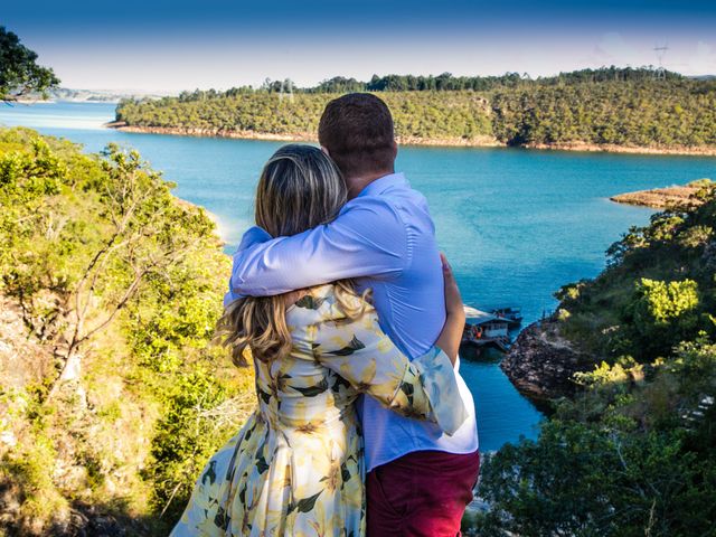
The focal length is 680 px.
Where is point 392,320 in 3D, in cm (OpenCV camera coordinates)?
(8, 12, 151)

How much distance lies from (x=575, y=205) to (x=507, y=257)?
2188cm

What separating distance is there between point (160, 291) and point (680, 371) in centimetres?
1209

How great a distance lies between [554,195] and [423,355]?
2491 inches

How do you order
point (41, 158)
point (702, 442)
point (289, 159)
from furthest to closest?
point (702, 442)
point (41, 158)
point (289, 159)

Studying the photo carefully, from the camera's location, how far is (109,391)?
29.2ft

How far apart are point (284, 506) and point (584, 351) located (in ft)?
80.9

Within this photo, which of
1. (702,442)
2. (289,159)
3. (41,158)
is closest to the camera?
(289,159)

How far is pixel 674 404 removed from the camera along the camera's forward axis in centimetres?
1503

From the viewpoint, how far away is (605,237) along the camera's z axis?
46.6 metres

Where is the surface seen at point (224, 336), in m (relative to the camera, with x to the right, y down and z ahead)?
(-0.33, 0.17, 1.69)

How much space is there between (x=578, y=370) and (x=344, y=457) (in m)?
24.0

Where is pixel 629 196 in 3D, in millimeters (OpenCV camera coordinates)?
(24022, -6389, 59781)

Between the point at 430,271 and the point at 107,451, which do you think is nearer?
the point at 430,271

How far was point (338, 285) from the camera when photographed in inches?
57.9

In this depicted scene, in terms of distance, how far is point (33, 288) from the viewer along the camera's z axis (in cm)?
864

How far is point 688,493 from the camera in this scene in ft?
23.5

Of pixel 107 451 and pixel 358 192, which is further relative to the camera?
pixel 107 451

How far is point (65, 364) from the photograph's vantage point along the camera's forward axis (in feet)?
26.4

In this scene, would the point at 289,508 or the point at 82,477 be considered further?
the point at 82,477

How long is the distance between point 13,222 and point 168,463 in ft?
11.7

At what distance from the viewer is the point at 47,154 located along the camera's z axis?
764 centimetres

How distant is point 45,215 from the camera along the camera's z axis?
9398 millimetres
